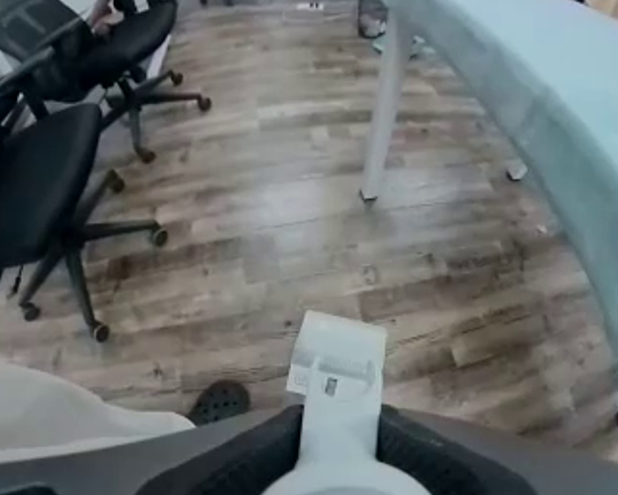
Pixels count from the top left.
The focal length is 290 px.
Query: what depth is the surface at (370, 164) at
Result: Somewhere near 90.4 centimetres.
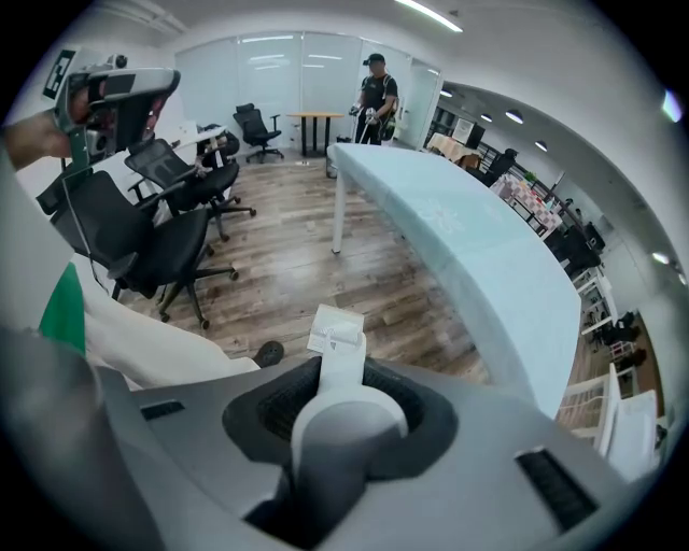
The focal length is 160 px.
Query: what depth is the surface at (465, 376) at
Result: Somewhere near 82.8 centimetres.
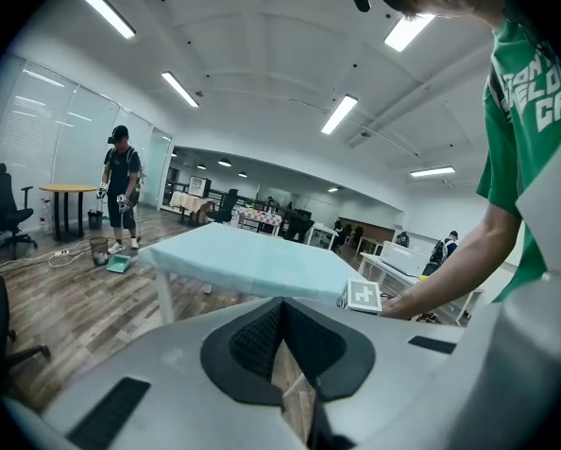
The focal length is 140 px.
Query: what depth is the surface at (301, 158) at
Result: Somewhere near 376.8 centimetres.
